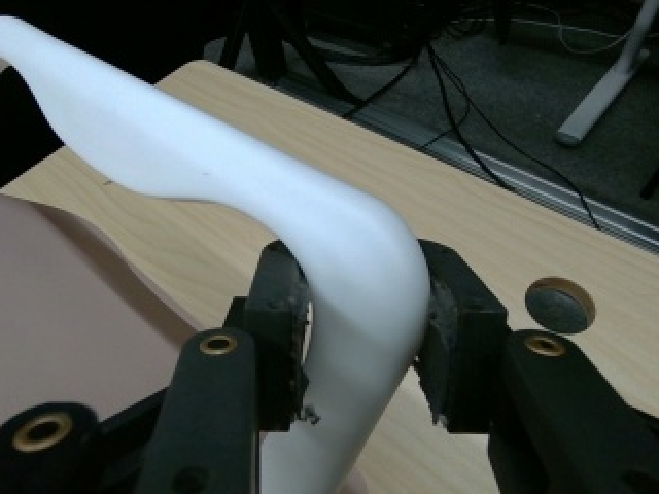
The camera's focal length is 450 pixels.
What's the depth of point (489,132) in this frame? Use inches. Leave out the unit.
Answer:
53.8
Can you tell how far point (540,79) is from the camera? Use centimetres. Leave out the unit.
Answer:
148.3
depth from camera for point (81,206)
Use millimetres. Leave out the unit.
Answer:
470
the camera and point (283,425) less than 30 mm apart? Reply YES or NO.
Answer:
NO
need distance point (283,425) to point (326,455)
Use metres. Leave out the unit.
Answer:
0.020
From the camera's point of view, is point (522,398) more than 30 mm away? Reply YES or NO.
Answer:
YES
